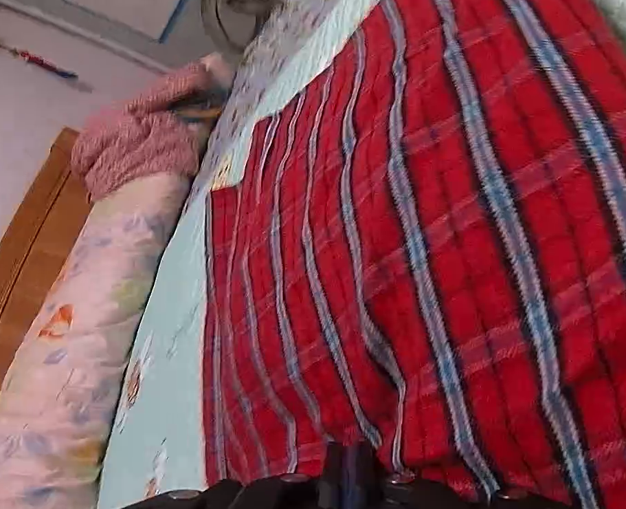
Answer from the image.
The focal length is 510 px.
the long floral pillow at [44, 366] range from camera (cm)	89
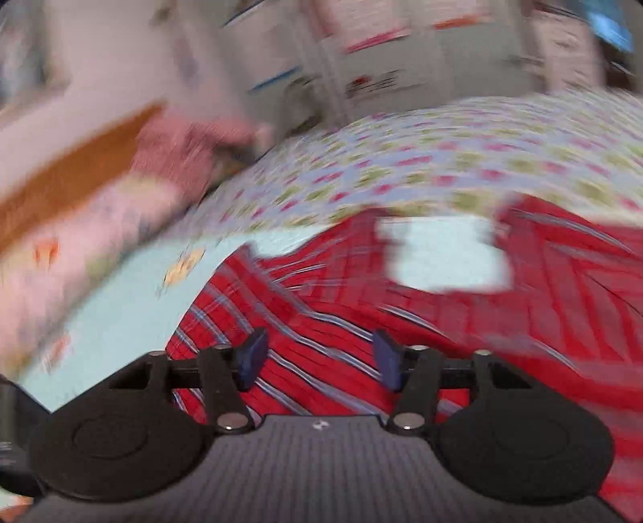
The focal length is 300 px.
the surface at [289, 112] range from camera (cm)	186
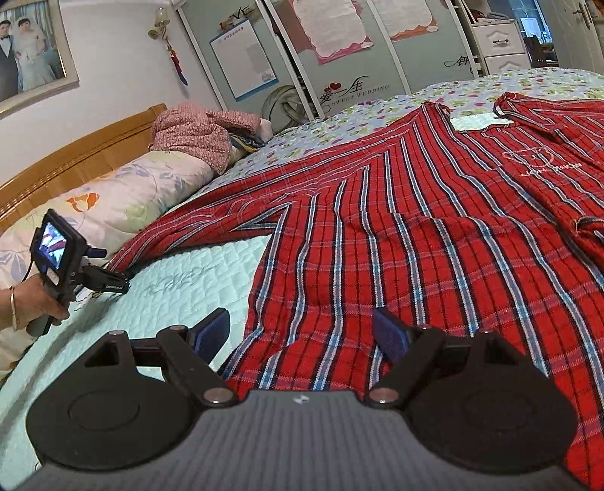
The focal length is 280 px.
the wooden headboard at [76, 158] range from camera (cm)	90
